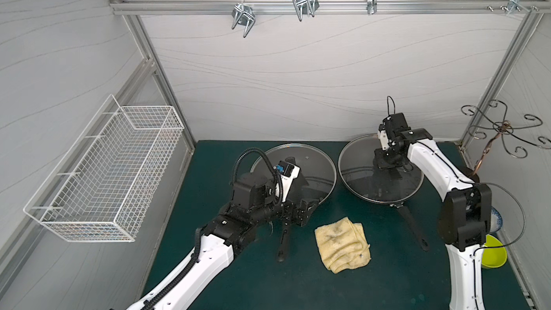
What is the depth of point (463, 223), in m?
0.591
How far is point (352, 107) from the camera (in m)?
1.164
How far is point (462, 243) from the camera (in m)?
0.601
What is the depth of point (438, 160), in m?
0.663
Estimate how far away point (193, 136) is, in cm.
123.3
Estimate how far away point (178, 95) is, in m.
1.081
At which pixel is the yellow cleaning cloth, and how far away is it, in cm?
(343, 245), 92.3 cm
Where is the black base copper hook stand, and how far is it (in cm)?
(499, 125), 84.4 cm
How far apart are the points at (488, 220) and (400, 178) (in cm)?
32.5
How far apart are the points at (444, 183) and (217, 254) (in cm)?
48.2
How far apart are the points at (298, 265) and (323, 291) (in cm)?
11.2
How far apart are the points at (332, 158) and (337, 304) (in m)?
0.491
